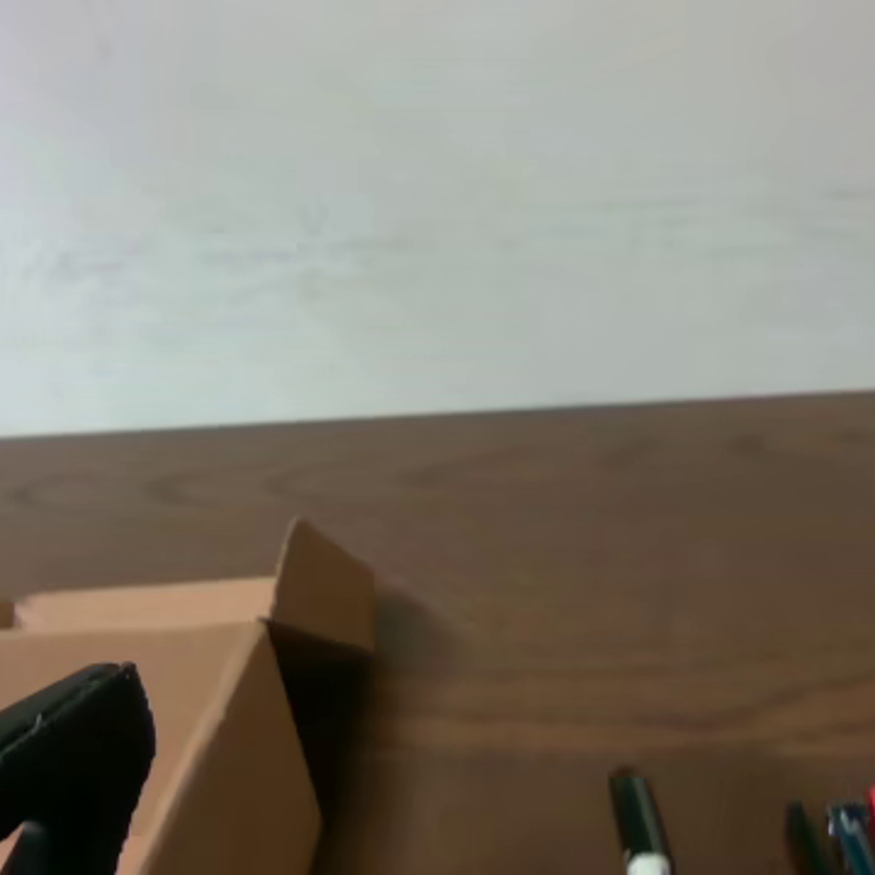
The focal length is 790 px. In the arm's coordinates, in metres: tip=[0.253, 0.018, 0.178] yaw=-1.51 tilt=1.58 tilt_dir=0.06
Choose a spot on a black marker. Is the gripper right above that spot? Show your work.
Black marker: at (633, 822)
Spot straight below the gripper: below the image
Error right in the image ≈ 0.017 m
Error up in the image ≈ 0.128 m
Image right, in the arm's axes = (cos(yaw), sin(yaw)) = (cos(-1.51), sin(-1.51)) = (0.061, -0.998)
Image up, in the arm's axes = (-sin(yaw), cos(yaw)) = (0.998, 0.061)
Move = error right × image right + error up × image up = 0.017 × (0.061, -0.998) + 0.128 × (0.998, 0.061) = (0.129, -0.009) m
Goal = tip + move = (0.253, 0.018) + (0.129, -0.009) = (0.382, 0.009) m
Length of the move = √(0.129² + (-0.009)²) = 0.129 m
Lined up (within 0.02 m)? 0.129 ≥ 0.02, so no
